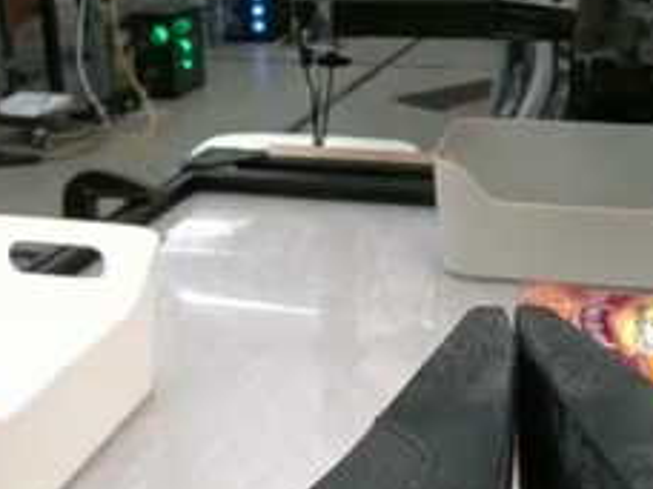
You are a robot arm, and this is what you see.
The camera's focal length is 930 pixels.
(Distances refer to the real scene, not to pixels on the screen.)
How far are point (x=462, y=458) and point (x=571, y=361) from each other? Tell me briefly. -> Approximately 2 cm.
How far away from the viewer does point (x=127, y=44) sit? Tell me briefly. -> The camera is 508 cm from point (x=127, y=44).
Determine whether point (x=462, y=458) is positioned at a distance of less than 17 cm from the camera. -> yes
